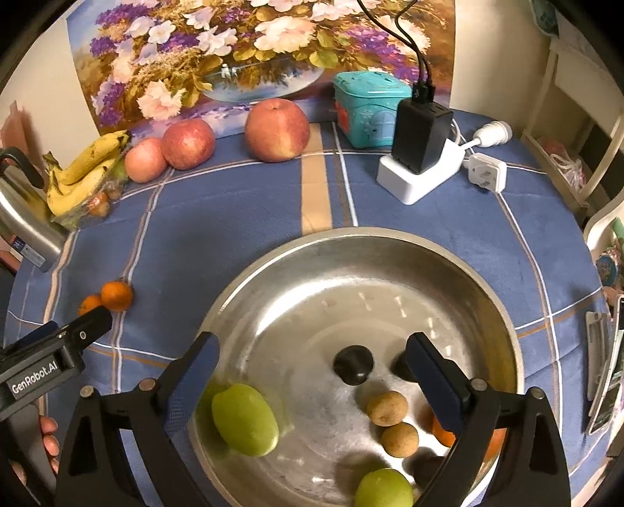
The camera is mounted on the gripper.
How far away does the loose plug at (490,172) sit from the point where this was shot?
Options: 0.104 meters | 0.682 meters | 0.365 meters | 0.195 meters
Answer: 0.195 meters
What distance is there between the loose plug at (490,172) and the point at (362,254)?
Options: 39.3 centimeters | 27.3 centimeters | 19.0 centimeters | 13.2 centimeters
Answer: 19.0 centimeters
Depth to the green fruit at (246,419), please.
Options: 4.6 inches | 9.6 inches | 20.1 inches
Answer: 4.6 inches
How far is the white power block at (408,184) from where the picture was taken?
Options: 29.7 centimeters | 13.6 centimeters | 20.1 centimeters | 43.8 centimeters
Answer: 20.1 centimeters
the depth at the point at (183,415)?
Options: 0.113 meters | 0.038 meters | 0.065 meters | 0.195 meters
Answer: 0.065 meters
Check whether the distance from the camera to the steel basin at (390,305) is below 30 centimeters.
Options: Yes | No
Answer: Yes
